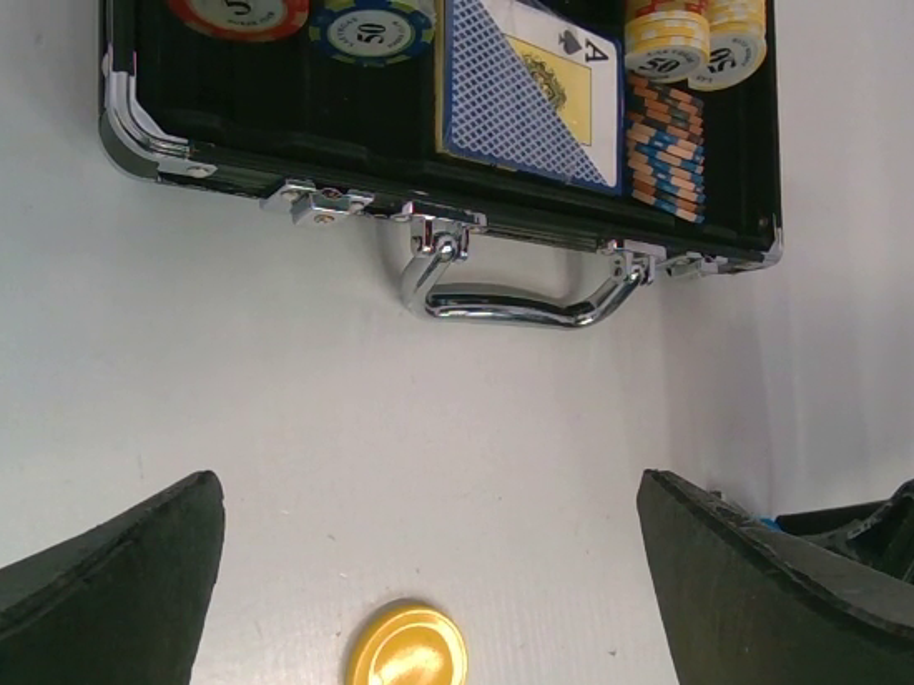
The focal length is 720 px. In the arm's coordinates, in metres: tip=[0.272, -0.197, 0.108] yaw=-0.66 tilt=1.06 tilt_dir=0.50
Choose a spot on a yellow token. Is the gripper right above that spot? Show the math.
Yellow token: at (407, 664)
Going straight down, the gripper lands at: (253, 469)
Gap right in the picture ≈ 0.058 m
Gap up in the picture ≈ -0.073 m
Picture right, in the arm's axes = (cos(yaw), sin(yaw)) = (cos(-0.66), sin(-0.66)) = (0.790, -0.613)
Picture up, in the arm's axes = (-sin(yaw), cos(yaw)) = (0.613, 0.790)
Move = gap right · picture right + gap up · picture up = 0.058 · (0.790, -0.613) + (-0.073) · (0.613, 0.790) = (0.001, -0.093) m
New position = tip + move = (0.272, -0.197) + (0.001, -0.093) = (0.273, -0.290) m
Distance to move = √(0.001² + (-0.093)²) = 0.093 m
Lined up (within 0.02 m)? 0.093 ≥ 0.02, so no
